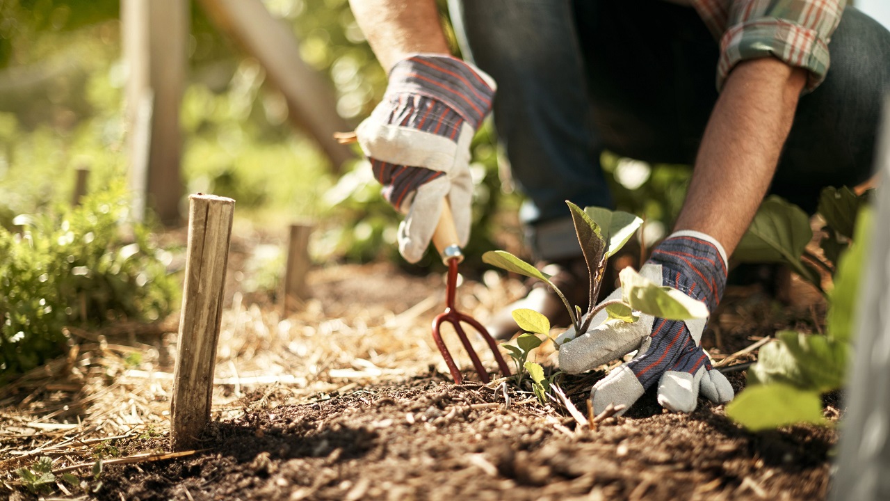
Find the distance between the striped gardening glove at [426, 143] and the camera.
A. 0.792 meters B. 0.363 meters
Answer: A.
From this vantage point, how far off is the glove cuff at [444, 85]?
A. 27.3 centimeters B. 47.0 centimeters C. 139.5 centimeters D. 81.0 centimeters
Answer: D.
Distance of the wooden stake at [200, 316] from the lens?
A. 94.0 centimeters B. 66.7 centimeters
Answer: B.
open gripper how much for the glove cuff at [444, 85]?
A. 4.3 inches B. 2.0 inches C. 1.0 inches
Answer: A.
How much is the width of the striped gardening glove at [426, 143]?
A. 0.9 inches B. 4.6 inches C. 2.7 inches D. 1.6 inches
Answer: B.
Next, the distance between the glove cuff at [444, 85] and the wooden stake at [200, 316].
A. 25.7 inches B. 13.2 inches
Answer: B.
